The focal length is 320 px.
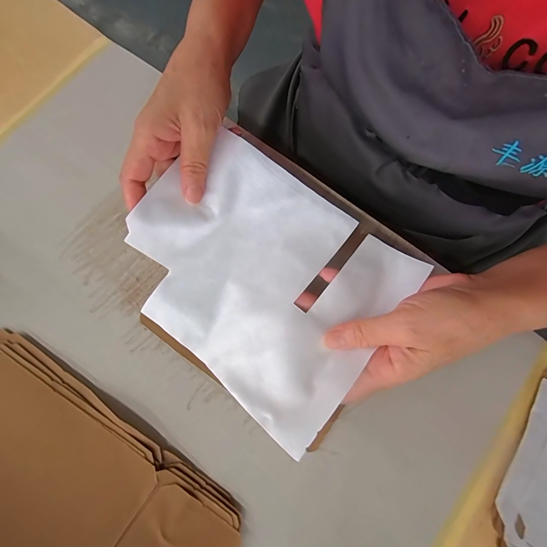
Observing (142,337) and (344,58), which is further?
(142,337)

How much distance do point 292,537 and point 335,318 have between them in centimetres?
17.4

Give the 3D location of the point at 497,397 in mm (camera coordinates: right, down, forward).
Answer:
(194, 107, 275)

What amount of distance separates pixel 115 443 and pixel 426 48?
34.2 centimetres

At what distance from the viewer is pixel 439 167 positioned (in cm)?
23.8

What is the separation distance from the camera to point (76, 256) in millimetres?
292

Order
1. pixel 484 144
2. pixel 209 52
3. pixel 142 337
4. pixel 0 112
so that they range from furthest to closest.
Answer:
pixel 0 112 > pixel 142 337 > pixel 209 52 > pixel 484 144

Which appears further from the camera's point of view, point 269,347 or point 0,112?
point 0,112

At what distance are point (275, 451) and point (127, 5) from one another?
1.694 m

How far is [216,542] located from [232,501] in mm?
26

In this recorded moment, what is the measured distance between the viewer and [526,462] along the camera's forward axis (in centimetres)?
25.9

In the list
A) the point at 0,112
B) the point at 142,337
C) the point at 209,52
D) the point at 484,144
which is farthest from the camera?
the point at 0,112

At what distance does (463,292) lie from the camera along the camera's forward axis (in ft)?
0.676

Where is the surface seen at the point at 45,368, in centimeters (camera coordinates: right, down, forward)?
(-19.0, 7.9, 26.4)

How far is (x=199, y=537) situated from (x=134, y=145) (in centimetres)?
29.6

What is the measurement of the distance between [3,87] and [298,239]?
0.342 metres

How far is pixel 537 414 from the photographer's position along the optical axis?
0.871 ft

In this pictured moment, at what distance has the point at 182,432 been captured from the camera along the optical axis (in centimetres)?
25.9

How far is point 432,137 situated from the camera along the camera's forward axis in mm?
231

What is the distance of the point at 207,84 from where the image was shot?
9.30 inches

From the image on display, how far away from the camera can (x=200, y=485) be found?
248 millimetres

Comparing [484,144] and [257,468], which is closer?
[484,144]

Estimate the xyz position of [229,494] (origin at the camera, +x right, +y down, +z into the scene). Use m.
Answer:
(-0.035, 0.174, 0.251)
